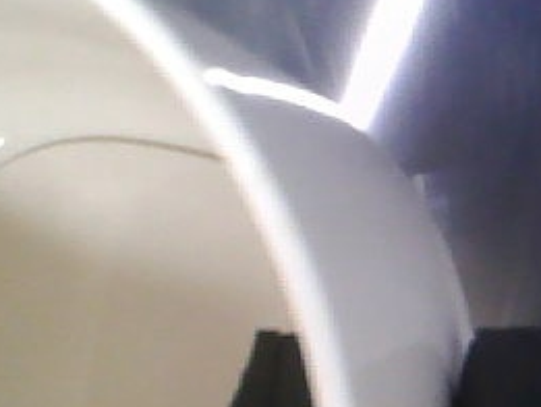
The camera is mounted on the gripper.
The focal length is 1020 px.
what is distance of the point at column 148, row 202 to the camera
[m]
Close to 0.178 metres.
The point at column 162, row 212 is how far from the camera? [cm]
About 17.8 centimetres.
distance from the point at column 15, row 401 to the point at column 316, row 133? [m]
Straight line: 0.116 metres.
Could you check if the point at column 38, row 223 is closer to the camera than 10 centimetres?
no
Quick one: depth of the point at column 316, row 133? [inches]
Roughly 3.9 inches.
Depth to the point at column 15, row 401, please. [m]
Approximately 0.195 metres.
